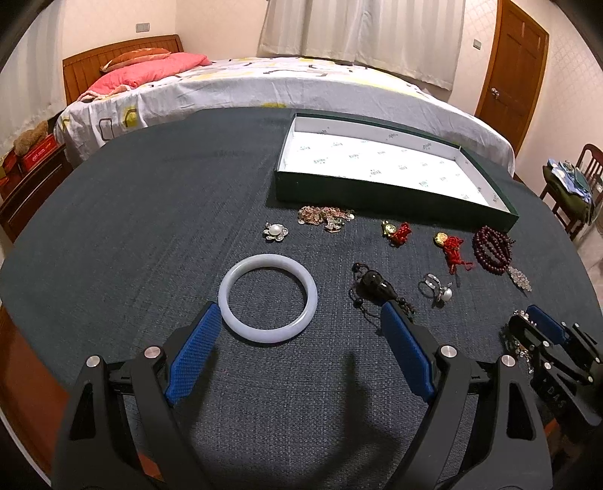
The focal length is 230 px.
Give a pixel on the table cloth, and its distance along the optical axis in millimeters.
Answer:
(150, 226), 199 millimeters

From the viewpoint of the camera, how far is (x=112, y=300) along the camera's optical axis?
0.461 ft

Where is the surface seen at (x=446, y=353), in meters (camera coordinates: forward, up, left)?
(0.064, -0.039, -0.051)

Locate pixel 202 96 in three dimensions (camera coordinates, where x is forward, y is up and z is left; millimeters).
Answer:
(563, 450, 303)

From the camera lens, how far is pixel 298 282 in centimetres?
17.2

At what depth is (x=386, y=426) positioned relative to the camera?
0.10m

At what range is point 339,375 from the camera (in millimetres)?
127

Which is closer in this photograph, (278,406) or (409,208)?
(278,406)

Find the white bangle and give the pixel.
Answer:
(268, 298)

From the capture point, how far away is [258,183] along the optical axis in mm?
254

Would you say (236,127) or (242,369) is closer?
(242,369)

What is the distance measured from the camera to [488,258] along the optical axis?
0.20m

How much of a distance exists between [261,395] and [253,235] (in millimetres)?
130

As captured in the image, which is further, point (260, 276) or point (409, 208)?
point (409, 208)

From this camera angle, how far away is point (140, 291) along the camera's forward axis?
0.494ft

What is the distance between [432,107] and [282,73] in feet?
1.62

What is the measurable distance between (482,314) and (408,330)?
0.15m

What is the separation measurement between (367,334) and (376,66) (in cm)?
201.9

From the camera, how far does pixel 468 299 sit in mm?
168
